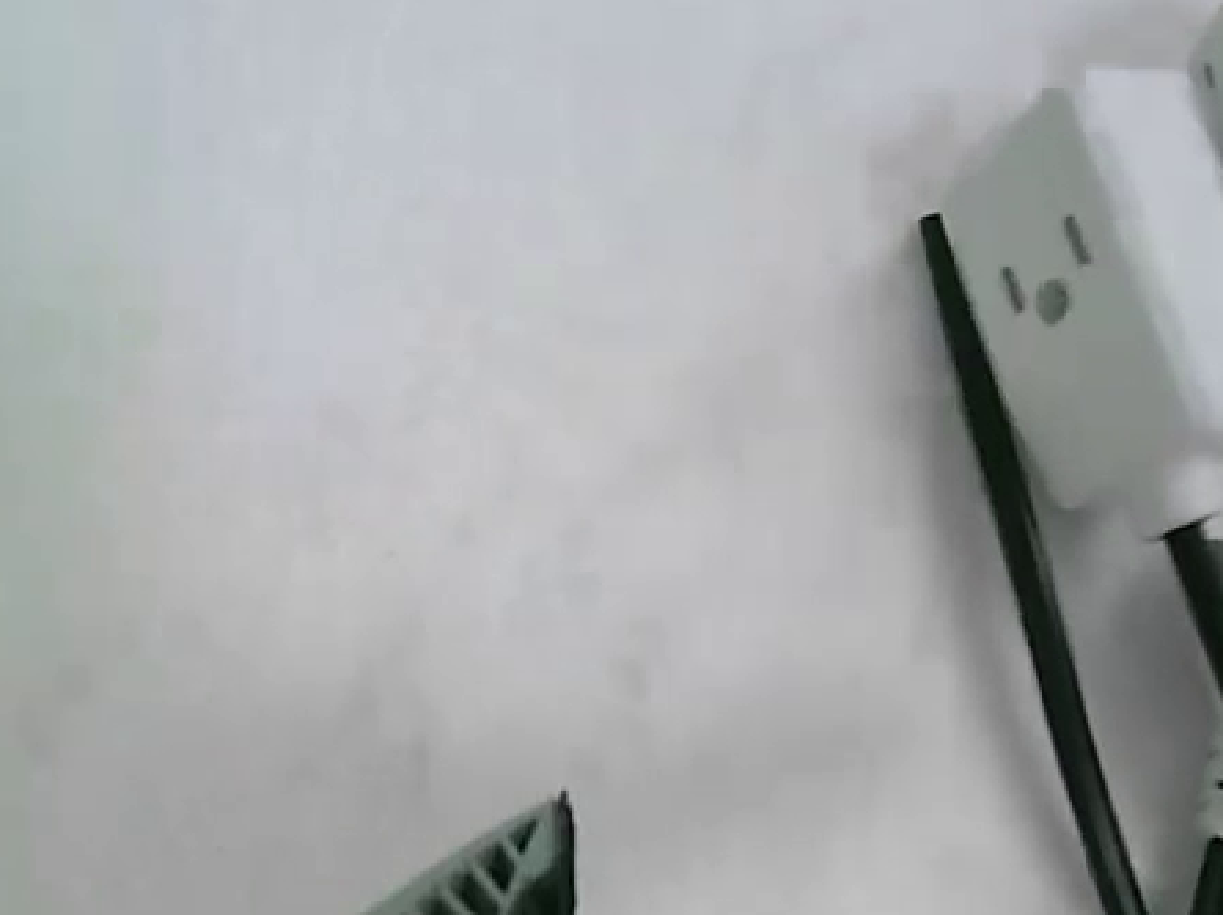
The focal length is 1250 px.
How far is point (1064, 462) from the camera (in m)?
0.148
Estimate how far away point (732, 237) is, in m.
0.163
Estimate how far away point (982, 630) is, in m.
0.156
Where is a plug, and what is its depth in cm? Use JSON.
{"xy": [1106, 265], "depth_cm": 13.8}
